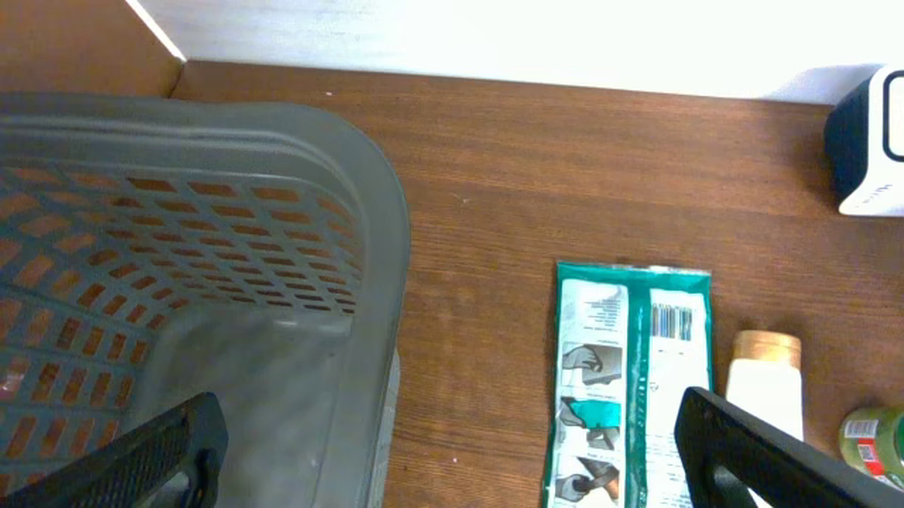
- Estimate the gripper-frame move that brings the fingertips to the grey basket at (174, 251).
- Left 20.5 cm; down 7.3 cm; forward 23.0 cm.
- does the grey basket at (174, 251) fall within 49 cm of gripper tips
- Yes.
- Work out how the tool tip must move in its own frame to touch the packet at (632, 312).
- Right 16.5 cm; down 16.2 cm; forward 28.6 cm.
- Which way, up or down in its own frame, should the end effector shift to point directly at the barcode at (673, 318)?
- Down.
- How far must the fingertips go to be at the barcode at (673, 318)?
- 38.0 cm.
